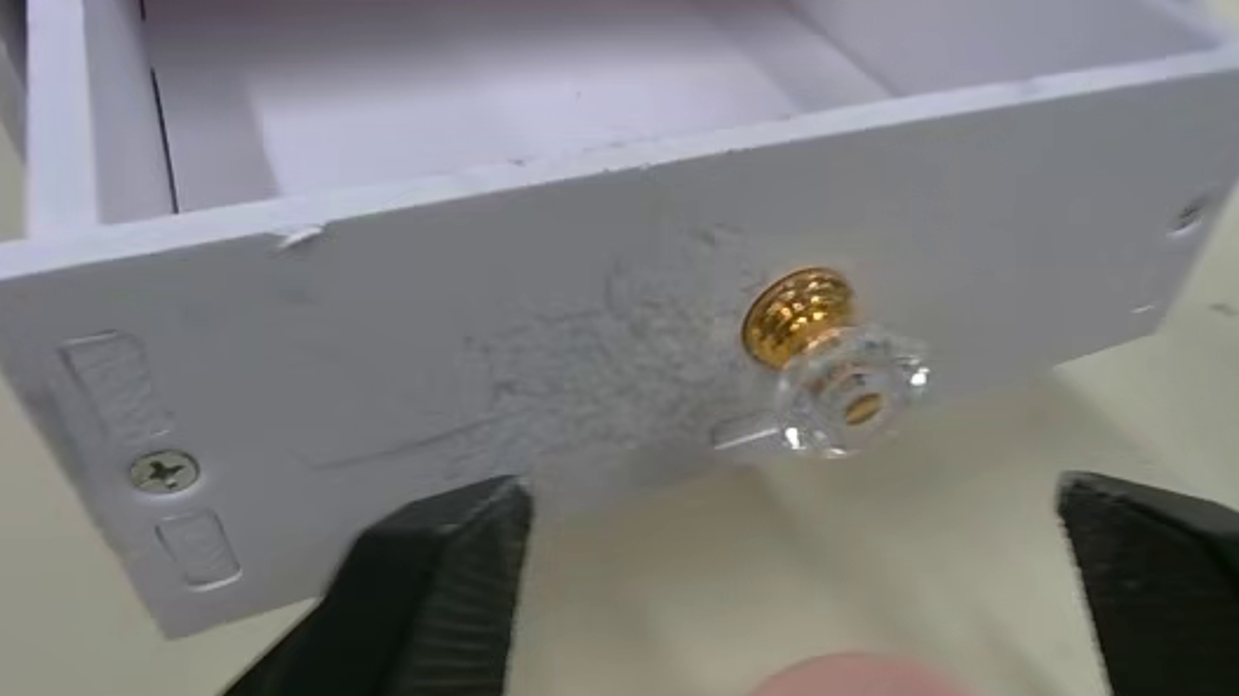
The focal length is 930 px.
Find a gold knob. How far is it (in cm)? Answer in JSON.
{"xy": [805, 306], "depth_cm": 11.6}
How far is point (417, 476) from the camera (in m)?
0.109
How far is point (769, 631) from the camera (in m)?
0.180
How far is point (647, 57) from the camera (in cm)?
20.6
